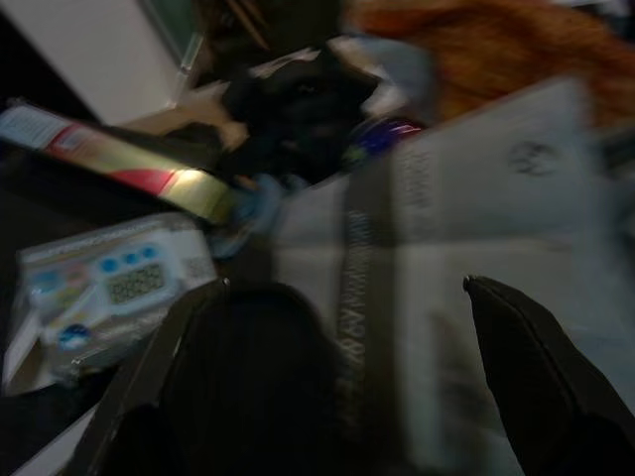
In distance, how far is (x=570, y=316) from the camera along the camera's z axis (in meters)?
0.114

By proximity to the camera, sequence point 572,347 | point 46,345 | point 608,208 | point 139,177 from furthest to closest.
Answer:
point 139,177, point 46,345, point 608,208, point 572,347

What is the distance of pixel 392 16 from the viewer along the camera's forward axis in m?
0.200

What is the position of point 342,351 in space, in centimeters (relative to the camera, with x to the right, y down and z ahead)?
(1.0, 4.5, 15.2)

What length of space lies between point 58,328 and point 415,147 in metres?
0.185

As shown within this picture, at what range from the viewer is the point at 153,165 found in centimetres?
25.4

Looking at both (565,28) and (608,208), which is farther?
(565,28)

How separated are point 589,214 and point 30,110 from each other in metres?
0.317

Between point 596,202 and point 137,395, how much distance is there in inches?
5.22

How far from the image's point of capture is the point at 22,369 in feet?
0.615

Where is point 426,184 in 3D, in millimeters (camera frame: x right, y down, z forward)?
(43, -19, 158)

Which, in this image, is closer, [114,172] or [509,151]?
[509,151]

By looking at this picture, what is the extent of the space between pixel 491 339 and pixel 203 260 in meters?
0.171

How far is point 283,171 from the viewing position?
262 mm

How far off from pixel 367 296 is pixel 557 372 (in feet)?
0.291

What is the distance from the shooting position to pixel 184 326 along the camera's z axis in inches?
3.18

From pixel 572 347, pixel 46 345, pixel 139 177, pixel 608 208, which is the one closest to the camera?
pixel 572 347

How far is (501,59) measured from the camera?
0.193m

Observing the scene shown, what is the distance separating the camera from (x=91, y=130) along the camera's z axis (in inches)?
10.38

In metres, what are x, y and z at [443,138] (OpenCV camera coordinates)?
(0.049, -0.037, 0.158)

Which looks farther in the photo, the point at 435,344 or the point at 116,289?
the point at 116,289

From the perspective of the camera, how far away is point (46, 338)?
0.617 ft

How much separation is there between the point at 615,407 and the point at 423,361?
0.240ft
